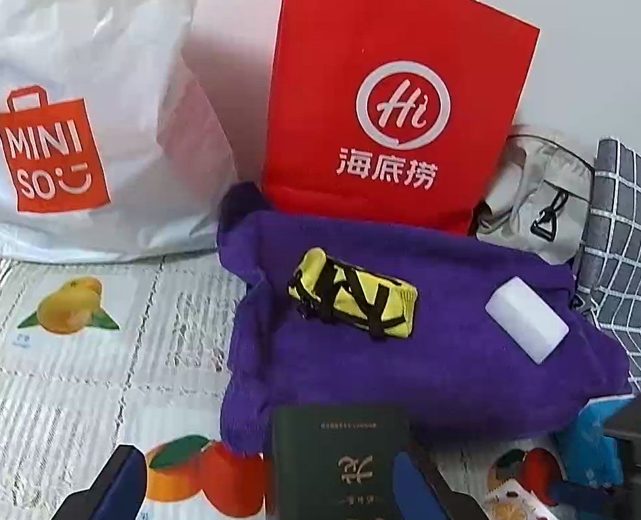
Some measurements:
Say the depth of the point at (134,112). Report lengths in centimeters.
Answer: Around 24 centimeters.
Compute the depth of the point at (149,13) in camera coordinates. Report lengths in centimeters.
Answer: 21 centimeters, roughly.
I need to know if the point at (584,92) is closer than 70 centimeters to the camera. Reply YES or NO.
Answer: YES
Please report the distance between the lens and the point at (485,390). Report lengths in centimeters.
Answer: Its depth is about 32 centimeters.
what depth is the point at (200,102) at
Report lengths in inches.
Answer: I'd say 12 inches.
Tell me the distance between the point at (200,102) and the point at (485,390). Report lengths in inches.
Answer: My estimate is 13 inches.
